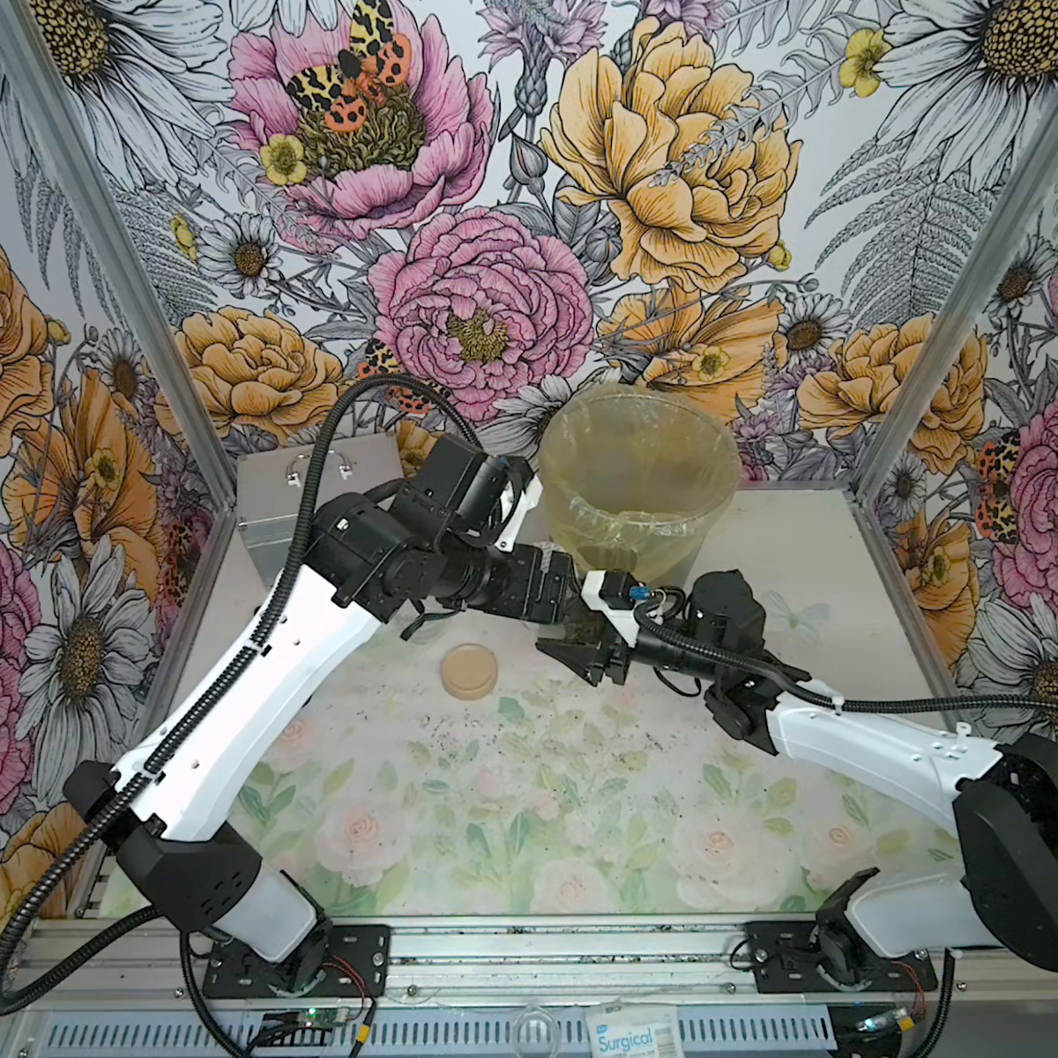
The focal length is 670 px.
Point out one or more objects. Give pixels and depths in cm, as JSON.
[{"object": "loose beige lid", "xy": [468, 671], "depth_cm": 99.6}, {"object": "yellow bin liner bag", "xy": [637, 475], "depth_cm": 102.3}]
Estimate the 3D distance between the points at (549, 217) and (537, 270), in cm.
7.5
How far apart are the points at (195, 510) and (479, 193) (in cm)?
71.3
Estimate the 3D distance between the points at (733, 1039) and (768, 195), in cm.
101.2
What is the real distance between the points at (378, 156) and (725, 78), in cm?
42.9
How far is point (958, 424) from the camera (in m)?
1.022
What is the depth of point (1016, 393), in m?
0.907
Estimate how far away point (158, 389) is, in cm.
104.4
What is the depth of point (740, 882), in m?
0.812
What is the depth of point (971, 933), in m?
0.517
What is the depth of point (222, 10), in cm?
73.5
